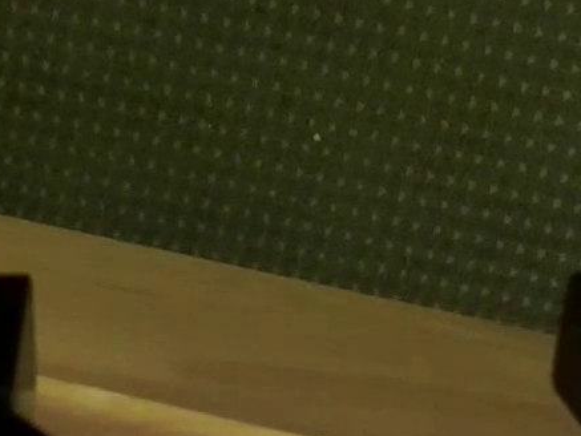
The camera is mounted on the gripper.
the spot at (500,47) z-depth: 953 millimetres
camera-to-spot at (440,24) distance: 946 millimetres
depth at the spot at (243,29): 938 millimetres
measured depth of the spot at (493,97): 963 millimetres
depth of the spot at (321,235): 987 millimetres
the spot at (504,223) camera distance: 993 millimetres
